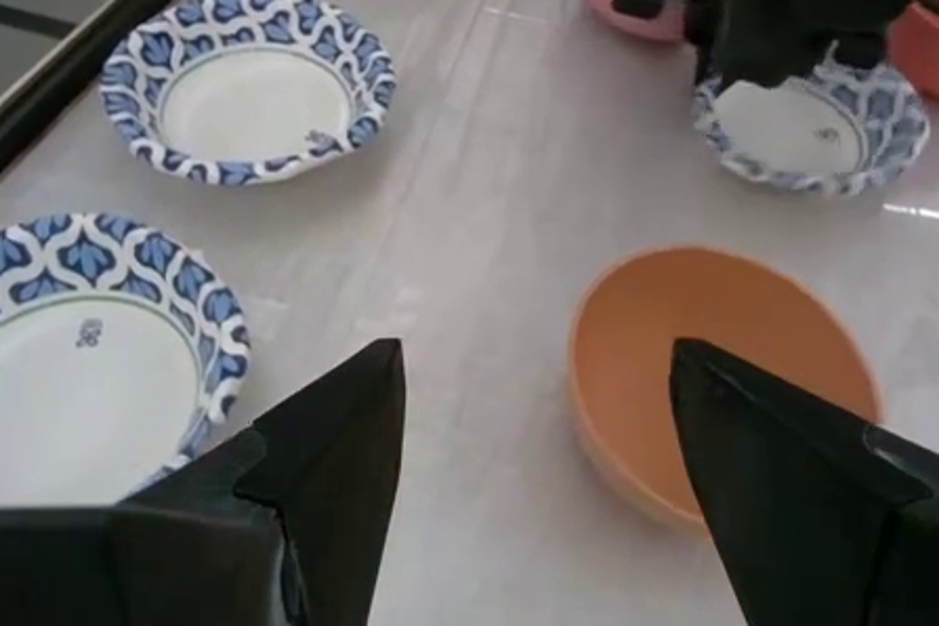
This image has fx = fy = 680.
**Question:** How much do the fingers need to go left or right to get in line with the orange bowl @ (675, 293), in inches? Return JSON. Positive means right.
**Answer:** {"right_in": 4.1}

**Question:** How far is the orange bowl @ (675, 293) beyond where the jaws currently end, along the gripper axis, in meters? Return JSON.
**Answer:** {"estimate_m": 0.264}

